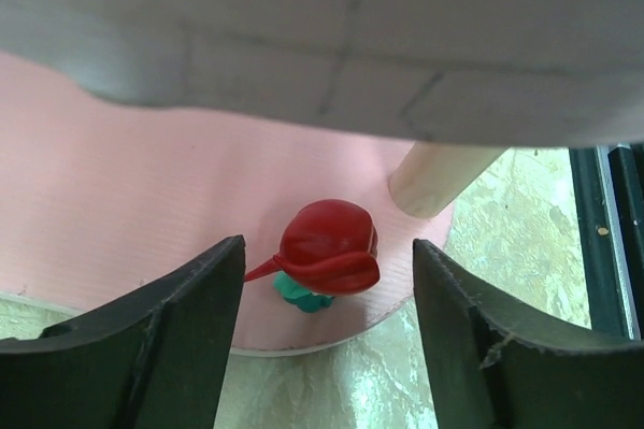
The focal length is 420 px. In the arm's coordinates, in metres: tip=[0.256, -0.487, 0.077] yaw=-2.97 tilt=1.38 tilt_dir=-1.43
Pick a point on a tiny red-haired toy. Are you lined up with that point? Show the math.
Tiny red-haired toy: at (328, 245)
Where the gripper would land if it went straight down: (327, 247)
Offset right in the picture: about -0.001 m
Offset up in the picture: about -0.003 m
Picture right, in the arm's axes = (cos(yaw), sin(yaw)) = (cos(-2.97), sin(-2.97)) = (-0.985, -0.171)
Picture up, in the arm's axes = (-sin(yaw), cos(yaw)) = (0.171, -0.985)
Move = offset right * picture right + offset up * picture up = -0.001 * (-0.985, -0.171) + (-0.003) * (0.171, -0.985) = (0.000, 0.003) m
New position = tip + move = (0.256, -0.487) + (0.000, 0.003) = (0.256, -0.484) m
Distance to move = sqrt(0.000^2 + 0.003^2) = 0.003 m
Lined up (within 0.02 m)? 0.003 < 0.02, so yes
